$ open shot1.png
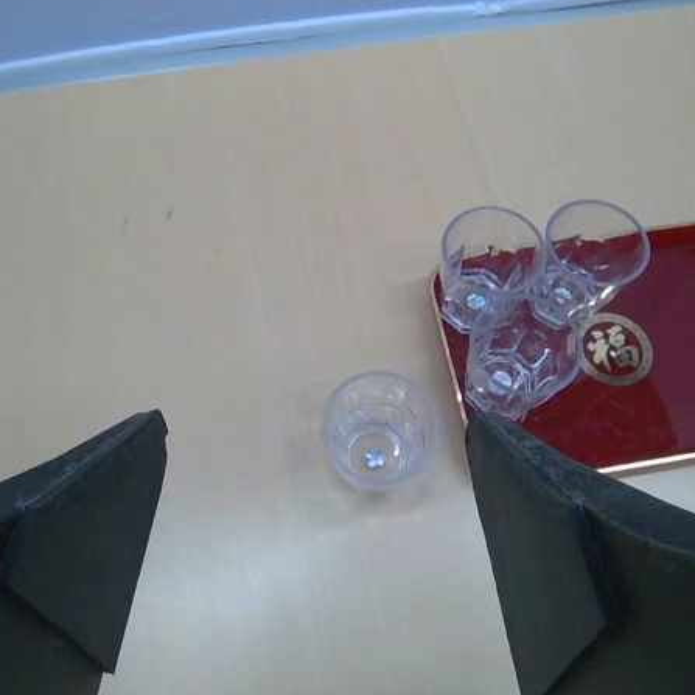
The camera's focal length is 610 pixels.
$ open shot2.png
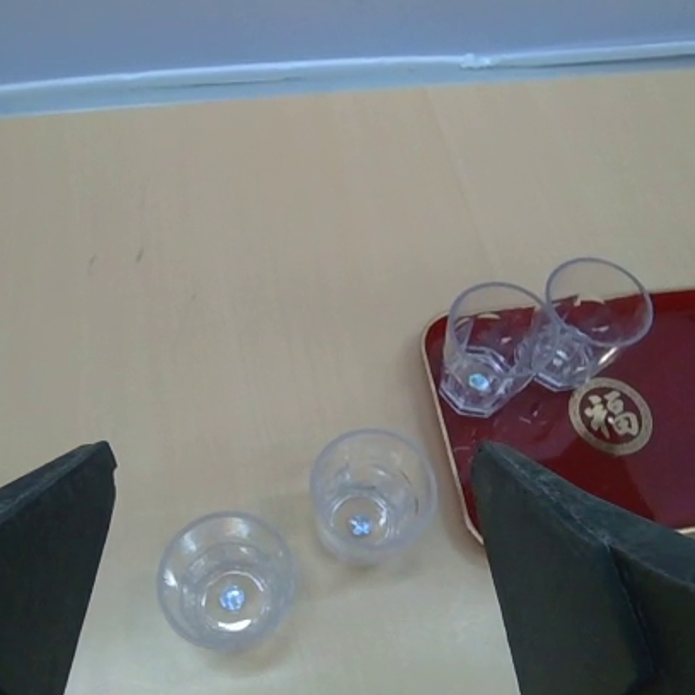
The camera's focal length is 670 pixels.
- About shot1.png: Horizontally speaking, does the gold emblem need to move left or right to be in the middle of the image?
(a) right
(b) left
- (b)
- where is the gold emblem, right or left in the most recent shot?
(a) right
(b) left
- (a)
